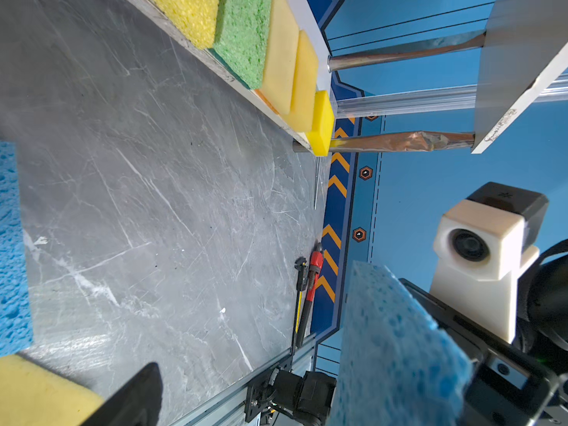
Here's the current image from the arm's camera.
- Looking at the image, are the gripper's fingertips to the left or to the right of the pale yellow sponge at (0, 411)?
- right
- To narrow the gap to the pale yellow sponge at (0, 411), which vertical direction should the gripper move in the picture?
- down
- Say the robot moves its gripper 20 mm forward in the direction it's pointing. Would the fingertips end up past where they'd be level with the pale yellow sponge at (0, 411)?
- no
